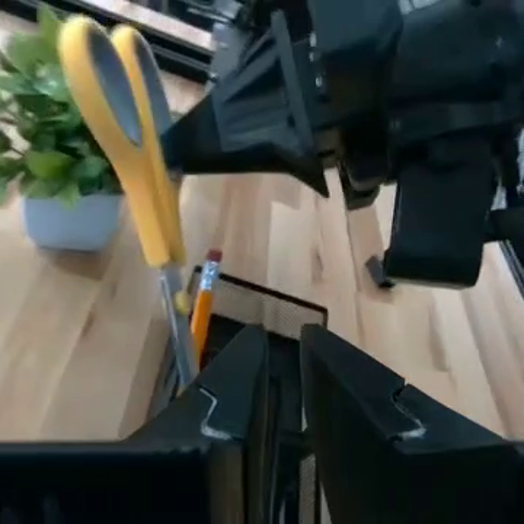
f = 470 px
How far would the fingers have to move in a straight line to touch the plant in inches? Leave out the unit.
9.6
